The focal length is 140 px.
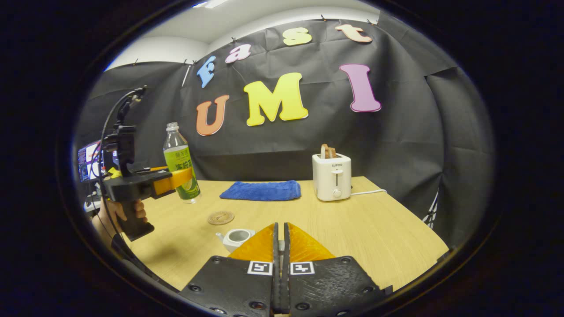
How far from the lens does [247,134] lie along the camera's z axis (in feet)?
2.57

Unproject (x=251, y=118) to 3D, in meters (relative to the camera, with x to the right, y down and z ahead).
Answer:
(-0.185, -0.292, 0.767)

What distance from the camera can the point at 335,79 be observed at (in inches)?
22.13

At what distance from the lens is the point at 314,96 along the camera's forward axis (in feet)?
2.06

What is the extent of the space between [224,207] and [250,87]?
0.77 metres

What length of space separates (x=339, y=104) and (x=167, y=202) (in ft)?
3.30

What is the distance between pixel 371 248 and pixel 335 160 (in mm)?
331

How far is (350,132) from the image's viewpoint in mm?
605

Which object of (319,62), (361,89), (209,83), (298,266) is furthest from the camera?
(209,83)

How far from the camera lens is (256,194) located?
56.8 centimetres

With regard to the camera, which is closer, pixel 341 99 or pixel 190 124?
pixel 341 99

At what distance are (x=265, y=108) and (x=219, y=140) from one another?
38.3 cm

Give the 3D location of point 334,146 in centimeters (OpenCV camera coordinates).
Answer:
(24.8, -8.9, 65.1)

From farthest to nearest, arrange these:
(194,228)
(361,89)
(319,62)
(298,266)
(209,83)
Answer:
1. (209,83)
2. (319,62)
3. (361,89)
4. (194,228)
5. (298,266)

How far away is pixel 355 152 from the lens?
63.3 centimetres

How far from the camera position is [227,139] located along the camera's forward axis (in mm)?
828

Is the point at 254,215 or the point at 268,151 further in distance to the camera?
the point at 268,151

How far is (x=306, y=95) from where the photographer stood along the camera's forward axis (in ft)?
2.11

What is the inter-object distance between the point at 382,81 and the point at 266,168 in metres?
0.83

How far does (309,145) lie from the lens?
684mm

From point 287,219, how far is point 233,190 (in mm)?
334

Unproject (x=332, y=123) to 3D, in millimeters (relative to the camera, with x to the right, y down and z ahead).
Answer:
(235, -212, 621)

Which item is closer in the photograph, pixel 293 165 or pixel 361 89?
pixel 361 89
